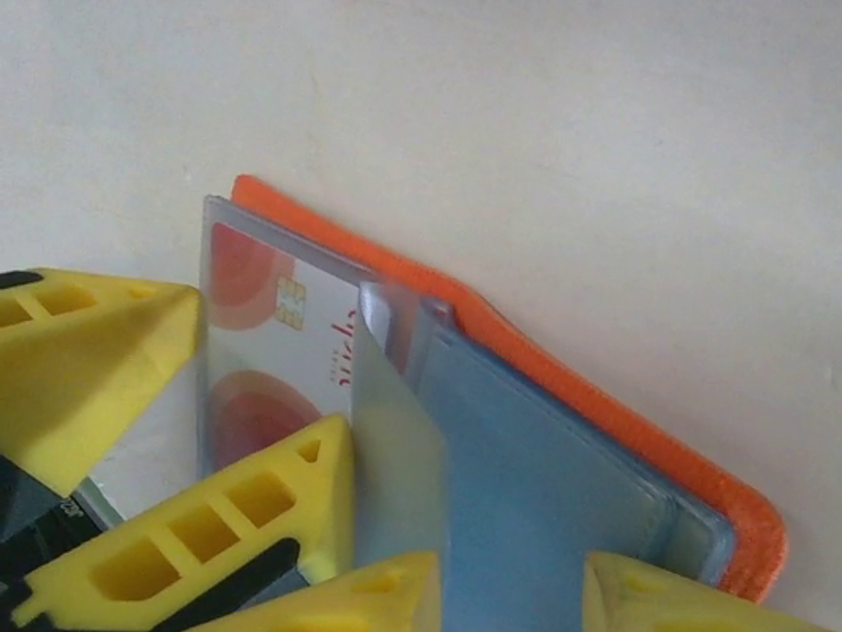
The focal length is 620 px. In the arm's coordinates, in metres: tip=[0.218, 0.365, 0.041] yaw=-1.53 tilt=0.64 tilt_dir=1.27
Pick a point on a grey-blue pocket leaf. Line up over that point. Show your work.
Grey-blue pocket leaf: pixel (506, 485)
Spot straight below the gripper: (567, 532)
Offset right in the image ≈ -0.014 m
Offset up in the image ≈ 0.006 m
Image right, in the arm's axes = (cos(yaw), sin(yaw)) = (cos(-1.53), sin(-1.53)) = (0.041, -0.999)
Image up, in the arm's axes = (-sin(yaw), cos(yaw)) = (0.999, 0.041)
Move = offset right · image right + offset up · image up = -0.014 · (0.041, -0.999) + 0.006 · (0.999, 0.041) = (0.005, 0.014) m
Target = tip + move = (0.218, 0.365) + (0.005, 0.014) = (0.223, 0.379) m
Length of the move = √(0.005² + 0.014²) = 0.015 m
Lined up before the move (within 0.02 m)? 0.015 < 0.02, so yes
